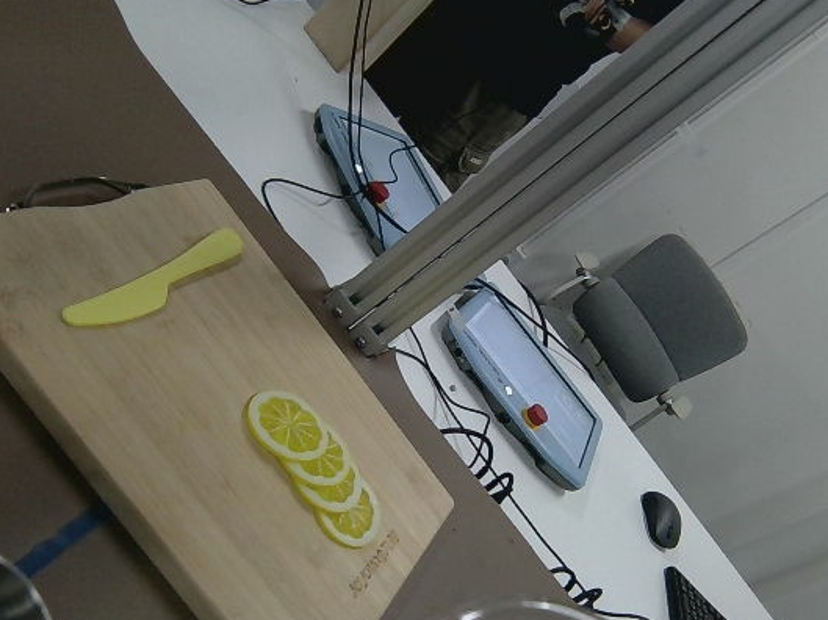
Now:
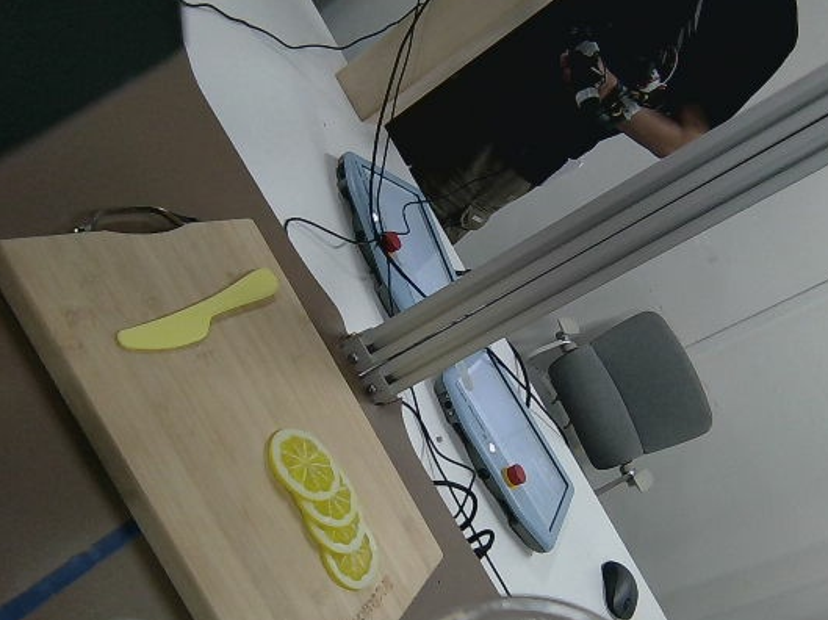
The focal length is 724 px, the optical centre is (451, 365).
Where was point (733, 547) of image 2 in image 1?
[782, 464]
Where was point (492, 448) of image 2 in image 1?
[509, 391]
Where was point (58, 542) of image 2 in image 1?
[19, 532]
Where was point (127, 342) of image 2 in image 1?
[74, 318]
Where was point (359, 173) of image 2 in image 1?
[336, 124]
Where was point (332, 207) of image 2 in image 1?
[313, 164]
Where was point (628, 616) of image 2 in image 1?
[672, 544]
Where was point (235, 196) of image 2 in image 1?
[190, 158]
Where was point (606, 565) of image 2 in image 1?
[645, 496]
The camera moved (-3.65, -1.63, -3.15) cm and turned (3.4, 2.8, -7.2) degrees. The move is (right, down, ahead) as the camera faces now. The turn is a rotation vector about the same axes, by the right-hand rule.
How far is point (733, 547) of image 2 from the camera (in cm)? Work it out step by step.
Same point in image 1: (782, 464)
Lens distortion: small
Without the rotation = (782, 464) rotated by (-3.4, -2.8, 7.2) degrees = (726, 544)
Parallax in x = 726 − 733 = -7 px, too small to triangulate
Depth by eye ≈ 259.0 cm
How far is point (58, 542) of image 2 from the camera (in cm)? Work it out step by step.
Same point in image 1: (19, 532)
Lens distortion: small
Without the rotation = (19, 532) rotated by (-3.4, -2.8, 7.2) degrees = (-58, 523)
Parallax in x = -58 − 58 = -116 px
Pixels from centre = -58 − 451 = -509 px
Depth = (focal length × move right − pixels from centre × move ahead) ÷ parallax = (724 × (-3.65) − (-509) × (-3.15)) ÷ (-116) = (-2642.6 − 1603.35) ÷ (-116) = -4245.95 ÷ (-116) = 36.6 cm
